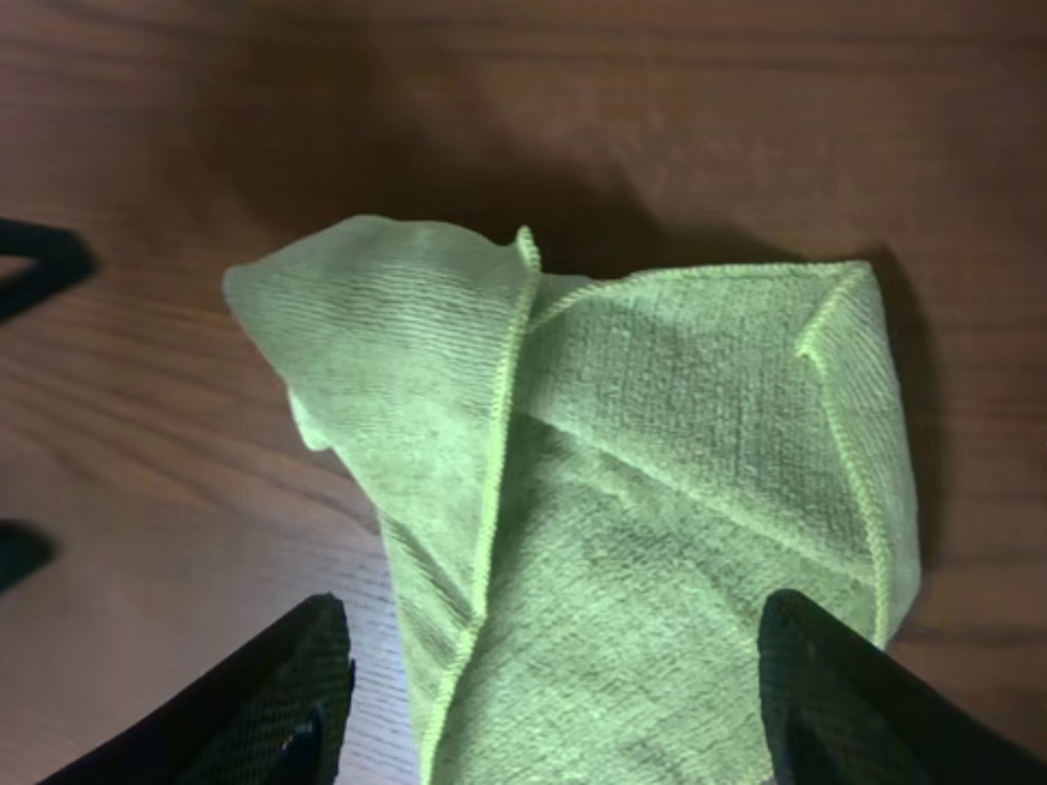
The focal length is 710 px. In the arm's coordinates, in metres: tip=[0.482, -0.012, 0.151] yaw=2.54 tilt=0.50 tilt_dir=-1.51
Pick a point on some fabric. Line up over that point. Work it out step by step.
Fabric: at (618, 443)
Spot straight below the gripper: (682, 484)
Offset right in the image ~ -0.020 m
Offset up in the image ~ 0.012 m
Image right, in the arm's axes = (cos(yaw), sin(yaw)) = (cos(2.54), sin(2.54)) = (-0.824, 0.566)
Image up, in the arm's axes = (-sin(yaw), cos(yaw)) = (-0.566, -0.824)
Move = offset right * image right + offset up * image up = -0.020 * (-0.824, 0.566) + 0.012 * (-0.566, -0.824) = (0.010, -0.021) m
Goal = tip + move = (0.482, -0.012) + (0.010, -0.021) = (0.492, -0.033) m
Distance to move = sqrt(0.010**2 + (-0.021)**2) = 0.023 m
Lined up before the move (within 0.02 m)? 0.023 >= 0.02, so no
